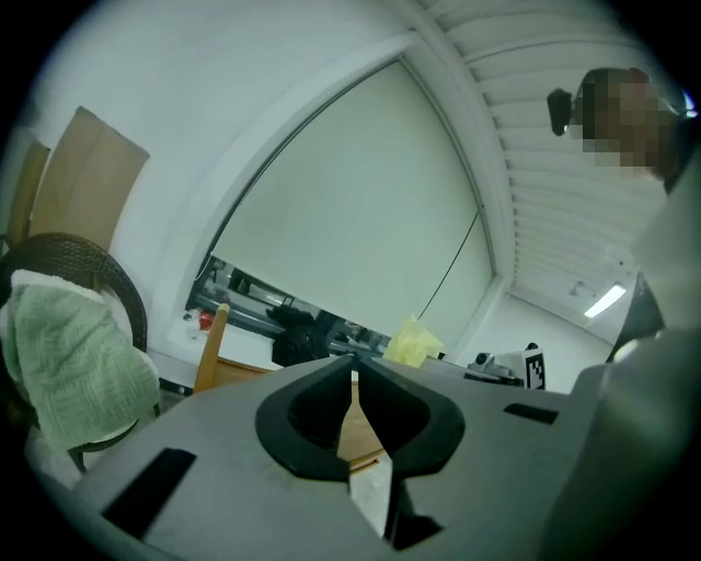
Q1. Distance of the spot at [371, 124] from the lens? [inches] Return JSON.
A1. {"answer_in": 30.4}

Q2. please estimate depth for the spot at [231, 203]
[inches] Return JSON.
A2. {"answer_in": 23.1}

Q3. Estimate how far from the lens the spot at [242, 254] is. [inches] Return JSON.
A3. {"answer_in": 27.7}

